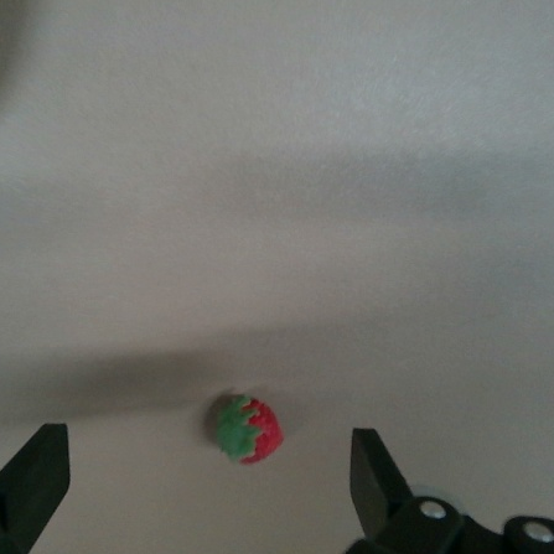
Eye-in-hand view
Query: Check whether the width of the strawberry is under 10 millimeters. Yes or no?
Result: no
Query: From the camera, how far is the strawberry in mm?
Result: 233
